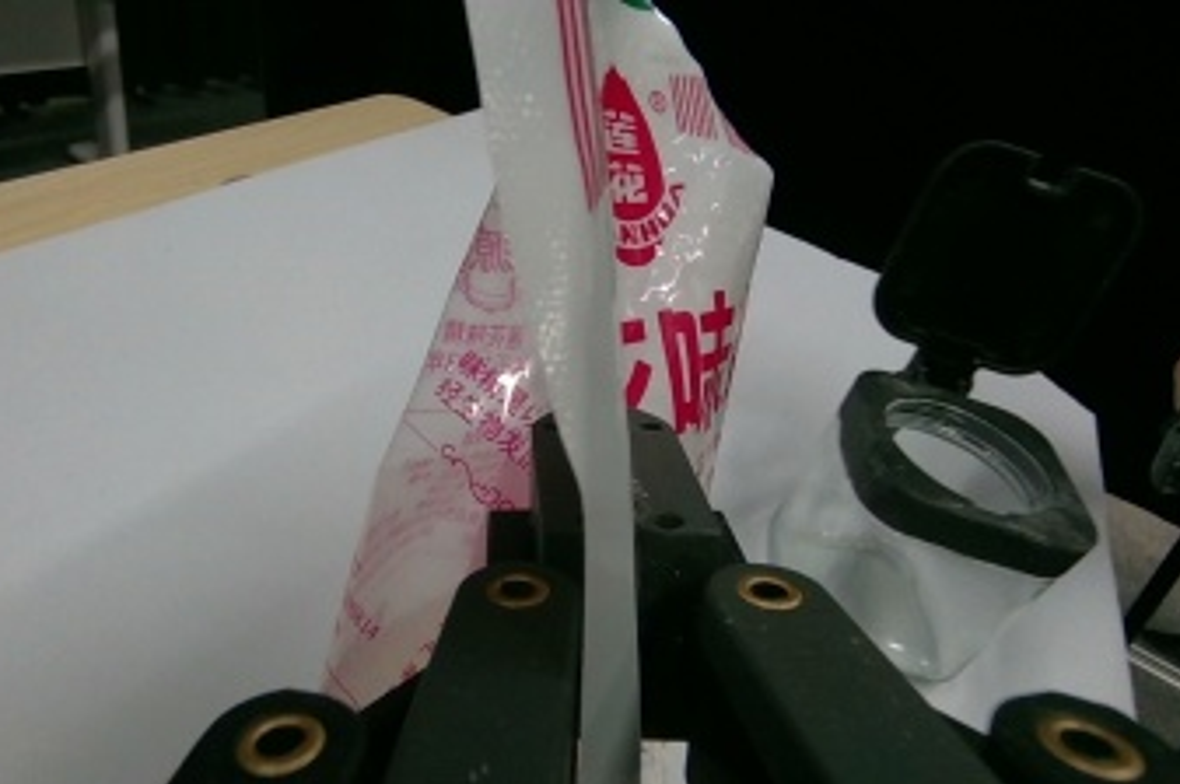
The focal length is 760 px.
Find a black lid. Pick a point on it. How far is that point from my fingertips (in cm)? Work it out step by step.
Where the fingertips would meet: at (593, 470), depth ~ 11.4 cm
Black lid: at (1020, 236), depth ~ 26.4 cm
Ahead = object depth - fingertip depth = 26.4 - 11.4 = 15.0 cm
Right of the fingertips ~ 16.2 cm
Down from the fingertips ~ -7.2 cm
Distance = sqrt(ahead**2 + right**2 + down**2) = sqrt(15.0**2 + 16.2**2 + (-7.2)**2) = 23.2 cm
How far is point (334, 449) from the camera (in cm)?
30.3
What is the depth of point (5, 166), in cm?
175.9
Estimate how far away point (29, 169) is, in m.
1.76
